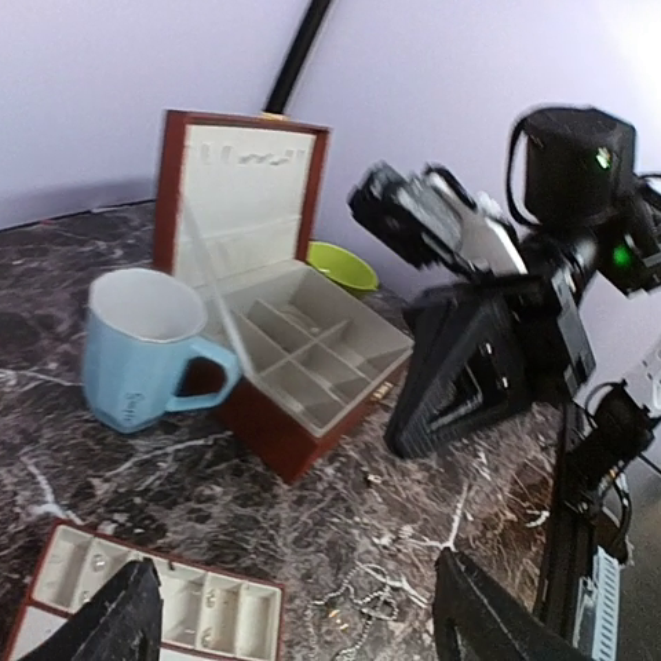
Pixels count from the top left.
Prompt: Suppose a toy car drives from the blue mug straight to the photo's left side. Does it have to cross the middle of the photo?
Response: No.

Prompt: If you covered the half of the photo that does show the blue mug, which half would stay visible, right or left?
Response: Right.

